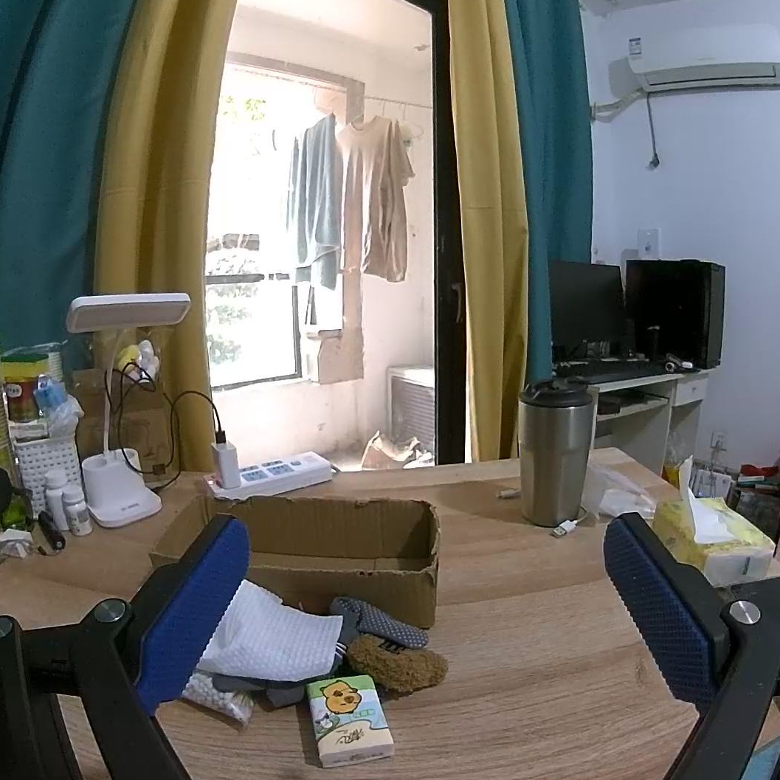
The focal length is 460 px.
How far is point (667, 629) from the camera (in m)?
0.070
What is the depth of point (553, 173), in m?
1.597
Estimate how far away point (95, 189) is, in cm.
63.6
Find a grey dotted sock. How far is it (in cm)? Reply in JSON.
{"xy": [385, 623], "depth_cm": 30.9}
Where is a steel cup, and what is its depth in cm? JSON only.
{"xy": [555, 453], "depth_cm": 49.4}
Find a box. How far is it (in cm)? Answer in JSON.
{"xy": [315, 553], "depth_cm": 45.8}
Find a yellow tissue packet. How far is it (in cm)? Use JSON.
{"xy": [713, 538], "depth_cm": 34.0}
